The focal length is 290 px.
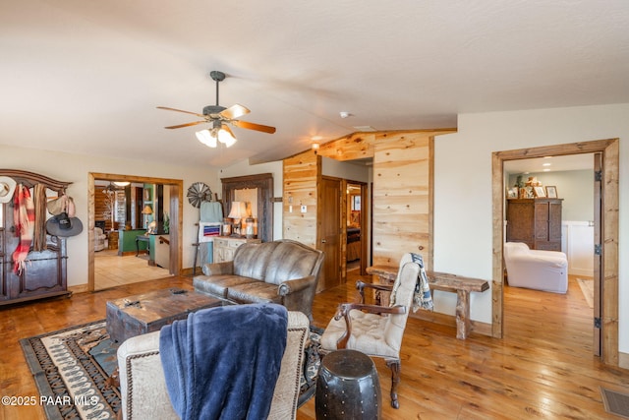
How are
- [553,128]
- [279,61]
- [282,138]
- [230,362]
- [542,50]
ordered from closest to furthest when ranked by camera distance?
[230,362] < [542,50] < [279,61] < [553,128] < [282,138]

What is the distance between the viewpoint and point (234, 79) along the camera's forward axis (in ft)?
9.66

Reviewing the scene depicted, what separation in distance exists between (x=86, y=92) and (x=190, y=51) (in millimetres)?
1622

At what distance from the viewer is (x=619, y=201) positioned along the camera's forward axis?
2.71 m

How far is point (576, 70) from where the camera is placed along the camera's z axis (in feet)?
7.18

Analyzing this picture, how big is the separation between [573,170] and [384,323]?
7.20 meters

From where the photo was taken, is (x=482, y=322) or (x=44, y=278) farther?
(x=44, y=278)

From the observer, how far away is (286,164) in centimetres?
567

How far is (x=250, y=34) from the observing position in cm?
206

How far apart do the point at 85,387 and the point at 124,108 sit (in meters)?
3.01

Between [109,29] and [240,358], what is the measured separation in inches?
97.2

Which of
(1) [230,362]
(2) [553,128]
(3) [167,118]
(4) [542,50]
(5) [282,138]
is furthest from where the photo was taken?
(5) [282,138]

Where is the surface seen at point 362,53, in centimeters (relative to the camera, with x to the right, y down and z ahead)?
(37, -120, 221)

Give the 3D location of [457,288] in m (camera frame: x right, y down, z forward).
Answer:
(1.64, 0.90, 3.31)

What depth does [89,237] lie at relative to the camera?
509 centimetres

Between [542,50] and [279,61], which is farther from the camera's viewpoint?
[279,61]

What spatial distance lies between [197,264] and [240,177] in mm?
2245

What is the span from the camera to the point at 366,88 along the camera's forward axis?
292 centimetres

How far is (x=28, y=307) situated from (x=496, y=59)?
21.2 ft

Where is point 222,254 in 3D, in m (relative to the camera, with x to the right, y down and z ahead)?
(-1.96, 0.95, 6.16)

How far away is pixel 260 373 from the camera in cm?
118

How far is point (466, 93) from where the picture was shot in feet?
9.40

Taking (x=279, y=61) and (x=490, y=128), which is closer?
(x=279, y=61)
